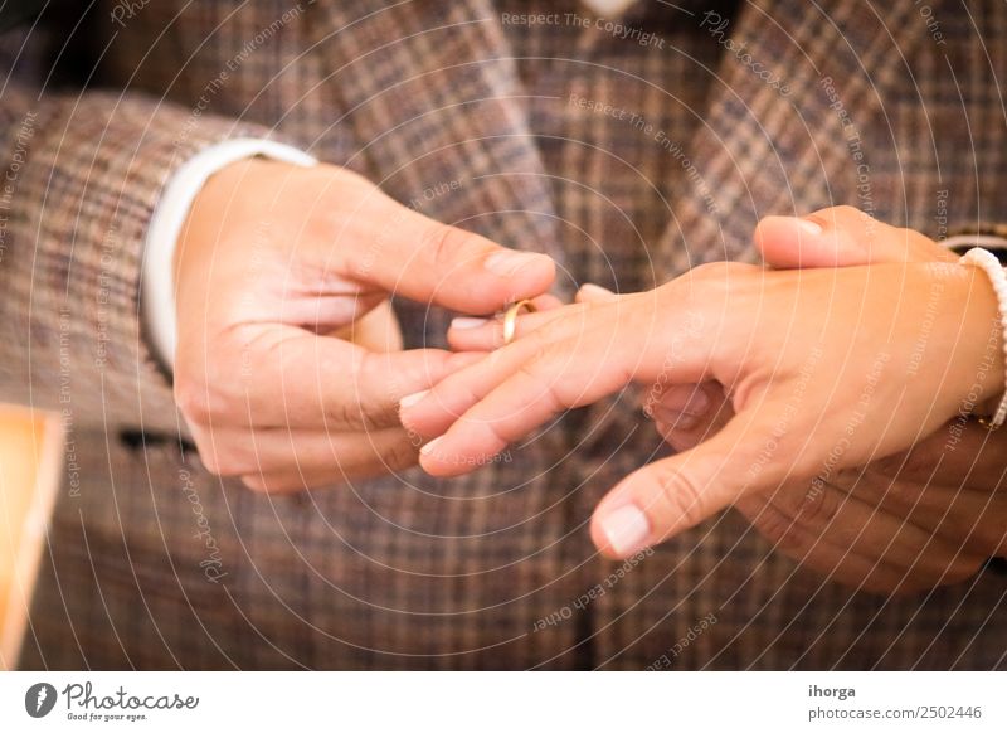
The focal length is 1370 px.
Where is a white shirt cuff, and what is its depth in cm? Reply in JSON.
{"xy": [173, 226], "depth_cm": 47.7}
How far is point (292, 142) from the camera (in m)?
0.486
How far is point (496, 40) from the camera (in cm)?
48.6
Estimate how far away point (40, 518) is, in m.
0.493
